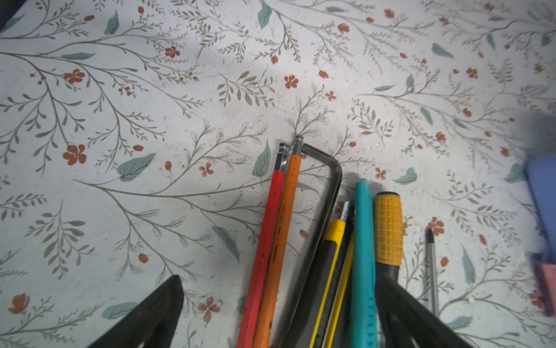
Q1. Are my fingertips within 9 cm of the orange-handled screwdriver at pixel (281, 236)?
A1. Yes

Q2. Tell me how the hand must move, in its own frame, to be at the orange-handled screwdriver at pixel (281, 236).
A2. Right by 0.4 cm / down by 2.7 cm / forward by 6.1 cm

